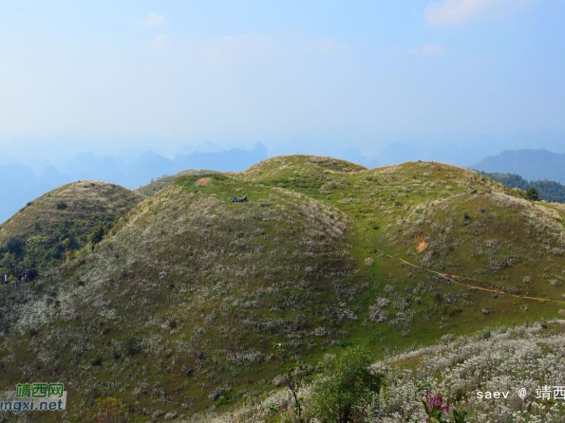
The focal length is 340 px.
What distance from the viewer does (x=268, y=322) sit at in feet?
100

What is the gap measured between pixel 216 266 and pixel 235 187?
73.2ft

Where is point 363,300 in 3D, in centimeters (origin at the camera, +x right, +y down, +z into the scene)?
(803, 884, 3322)

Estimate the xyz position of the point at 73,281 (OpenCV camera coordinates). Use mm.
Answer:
(-26199, 8774, 42511)

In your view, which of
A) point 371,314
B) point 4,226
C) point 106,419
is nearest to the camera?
point 106,419

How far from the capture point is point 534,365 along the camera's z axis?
15438 millimetres

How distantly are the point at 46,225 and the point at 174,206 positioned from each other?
104ft

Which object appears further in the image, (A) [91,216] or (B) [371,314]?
(A) [91,216]

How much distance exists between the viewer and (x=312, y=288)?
34.1 metres

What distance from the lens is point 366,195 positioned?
2362 inches

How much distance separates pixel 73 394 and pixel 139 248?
65.8 feet

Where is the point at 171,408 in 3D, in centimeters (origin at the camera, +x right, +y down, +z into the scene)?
(-820, 1456, 2491)

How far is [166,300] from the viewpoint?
119 ft

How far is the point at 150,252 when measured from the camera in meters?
43.3

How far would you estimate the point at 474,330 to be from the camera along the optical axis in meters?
27.0

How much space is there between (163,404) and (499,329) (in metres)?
25.2

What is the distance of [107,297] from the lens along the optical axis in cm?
3803

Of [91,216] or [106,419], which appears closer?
[106,419]

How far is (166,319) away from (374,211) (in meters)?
34.8

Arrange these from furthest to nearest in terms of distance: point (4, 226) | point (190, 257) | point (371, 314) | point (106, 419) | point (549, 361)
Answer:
point (4, 226) > point (190, 257) > point (371, 314) > point (106, 419) > point (549, 361)

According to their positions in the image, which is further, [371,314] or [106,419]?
[371,314]

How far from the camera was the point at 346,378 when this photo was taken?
44.1 feet

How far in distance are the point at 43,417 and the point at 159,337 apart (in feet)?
32.3
